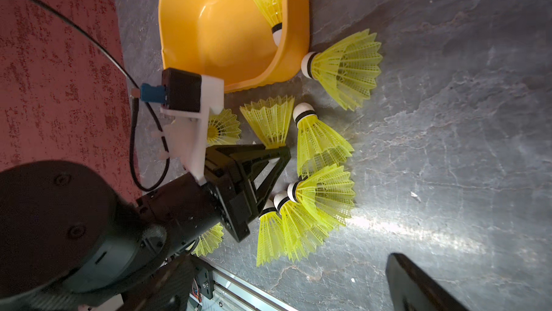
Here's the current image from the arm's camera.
Query: Would a 36 cm advance of the TCP along its approach vector fall short of the yellow-green shuttlecock at x=346, y=69? Return JSON.
Result: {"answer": false}
Query: What lateral offset do the fingertips have to make up to be aligned with the yellow-green shuttlecock at x=346, y=69, in centimetres? Return JSON. Count left as positive.
Result: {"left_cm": -5.9}
